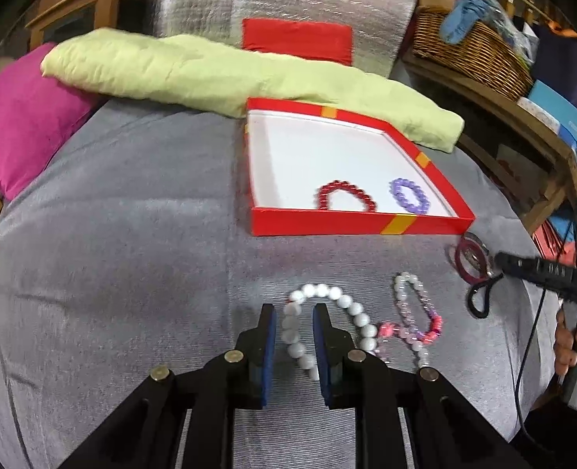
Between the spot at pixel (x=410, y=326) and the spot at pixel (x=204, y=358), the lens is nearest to the spot at pixel (x=204, y=358).
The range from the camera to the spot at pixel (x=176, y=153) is 25.7 cm.
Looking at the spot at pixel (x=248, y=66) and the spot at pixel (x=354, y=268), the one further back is the spot at pixel (x=248, y=66).
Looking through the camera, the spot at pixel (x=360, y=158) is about 30.9 cm away.
